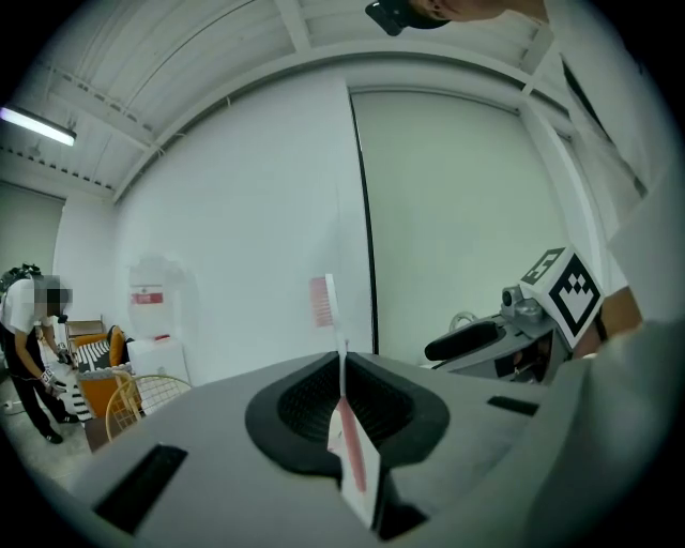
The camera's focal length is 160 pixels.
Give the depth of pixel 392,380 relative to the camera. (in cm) 6.5 cm
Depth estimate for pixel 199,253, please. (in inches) 28.4 in
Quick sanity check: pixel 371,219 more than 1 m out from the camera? No
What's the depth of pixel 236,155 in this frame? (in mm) 748 mm
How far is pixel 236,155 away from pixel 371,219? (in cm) 91.1 cm
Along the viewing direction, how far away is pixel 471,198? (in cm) 67.9 cm
